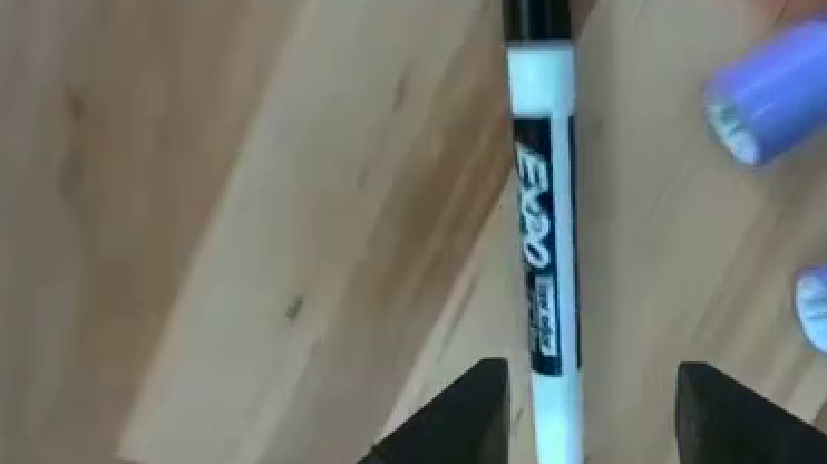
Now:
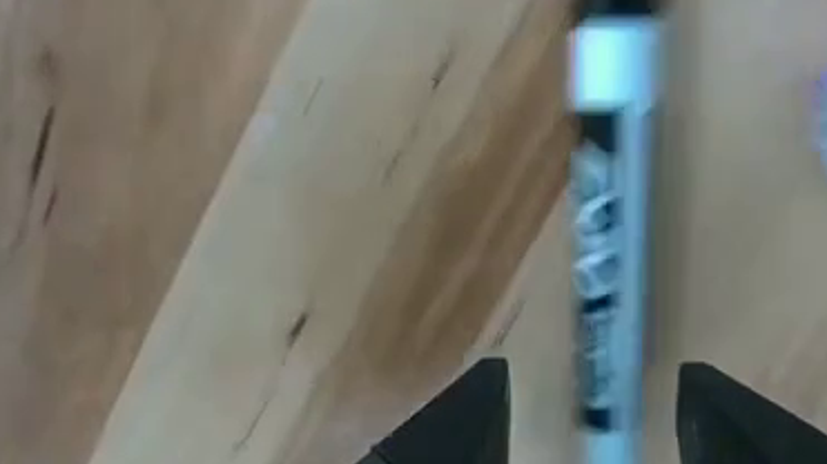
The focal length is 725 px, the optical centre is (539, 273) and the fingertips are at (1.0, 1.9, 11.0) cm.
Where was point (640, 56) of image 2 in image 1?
[560, 72]
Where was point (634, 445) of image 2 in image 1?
[579, 383]
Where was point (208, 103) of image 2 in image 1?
[210, 125]
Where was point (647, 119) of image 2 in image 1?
[571, 121]
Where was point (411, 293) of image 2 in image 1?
[389, 269]
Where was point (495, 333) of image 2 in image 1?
[461, 295]
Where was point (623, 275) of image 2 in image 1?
[559, 246]
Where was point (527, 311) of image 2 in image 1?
[486, 277]
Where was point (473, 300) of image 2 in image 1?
[441, 270]
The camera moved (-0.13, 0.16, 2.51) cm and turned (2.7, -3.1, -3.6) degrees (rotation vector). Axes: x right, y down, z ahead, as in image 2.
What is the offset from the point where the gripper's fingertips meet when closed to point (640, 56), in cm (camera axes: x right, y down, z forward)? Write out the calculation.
Same point in image 1: (560, 72)
Lens distortion: small
Corrected for the turn = (560, 72) rotated by (-2.7, 3.1, 3.6) degrees = (610, 111)
Shift in y = 111 - 56 = 55 px
Pixels from centre = 111 - 273 = -162 px
Depth = (focal length * move down - pixels from centre * move ahead) / shift = (725 * 0.16 - (-162) * 2.51) / 55 = (116 - (-406.62)) / 55 = 522.62 / 55 = 9.5 cm
Right of the camera = (x - centre x) * depth / focal length = (640 - 539) * 9.5 / 725 = 1.3 cm
Down from the camera = (y - centre y) * depth / focal length = (56 - 273) * 9.5 / 725 = -2.8 cm
Offset = (right, down, depth) - fingertips = (1.3, -2.8, 9.5) - (1.0, 1.9, 11.0) = (0.3, -4.7, -1.5) cm
Between the fingers? no
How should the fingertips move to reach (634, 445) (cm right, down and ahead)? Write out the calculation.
Same point in image 1: (579, 383)
Lens distortion: small
Corrected for the turn = (579, 383) rotated by (-2.7, 3.1, 3.6) degrees = (611, 422)
Shift in x = 611 - 634 = -23 px
Pixels from centre = 611 - 539 = 72 px
Depth = (focal length * move right - pixels from centre * move ahead) / shift = (725 * (-0.13) - 72 * 2.51) / (-23) = (-94.25 - 180.72) / (-23) = -274.97 / (-23) = 12.0 cm
Right of the camera = (x - centre x) * depth / focal length = (634 - 539) * 12.0 / 725 = 1.6 cm
Down from the camera = (y - centre y) * depth / focal length = (445 - 273) * 12.0 / 725 = 2.8 cm
Offset = (right, down, depth) - fingertips = (1.6, 2.8, 12.0) - (1.0, 1.9, 11.0) = (0.6, 0.9, 1.0) cm
Between the fingers? maybe
